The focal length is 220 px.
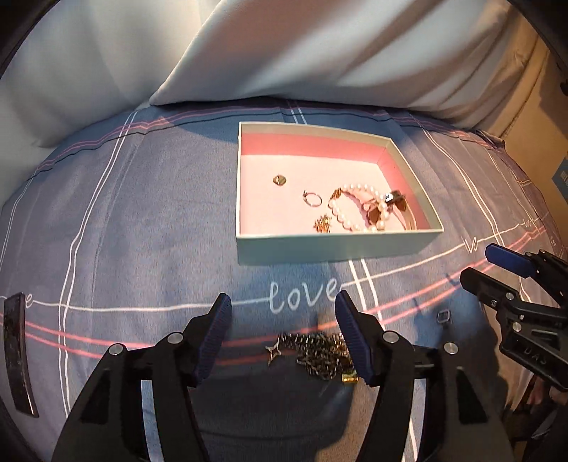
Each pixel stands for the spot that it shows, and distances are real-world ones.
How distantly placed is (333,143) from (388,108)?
0.923 feet

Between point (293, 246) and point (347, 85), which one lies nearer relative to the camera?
point (293, 246)

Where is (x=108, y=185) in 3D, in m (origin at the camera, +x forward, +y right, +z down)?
(0.214, -0.234, -0.071)

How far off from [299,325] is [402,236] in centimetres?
11.5

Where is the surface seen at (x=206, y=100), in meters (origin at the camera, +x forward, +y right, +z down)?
(0.292, -0.128, -0.232)

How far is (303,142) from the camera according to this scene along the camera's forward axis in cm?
24.6

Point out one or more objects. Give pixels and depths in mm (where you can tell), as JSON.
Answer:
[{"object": "chain", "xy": [319, 353]}, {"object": "box", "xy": [337, 245], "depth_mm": 168}]

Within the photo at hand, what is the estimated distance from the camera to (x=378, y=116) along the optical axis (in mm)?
357

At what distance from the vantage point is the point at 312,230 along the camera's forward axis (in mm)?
211

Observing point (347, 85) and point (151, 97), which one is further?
point (151, 97)

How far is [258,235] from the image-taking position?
0.144 metres

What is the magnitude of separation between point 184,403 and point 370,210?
0.729 ft

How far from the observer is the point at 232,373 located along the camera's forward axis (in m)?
0.132

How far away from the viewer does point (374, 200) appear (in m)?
0.213

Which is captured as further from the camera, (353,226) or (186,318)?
(353,226)

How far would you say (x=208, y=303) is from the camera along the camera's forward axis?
15.8cm

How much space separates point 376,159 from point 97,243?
0.369 metres

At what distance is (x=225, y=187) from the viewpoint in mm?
223
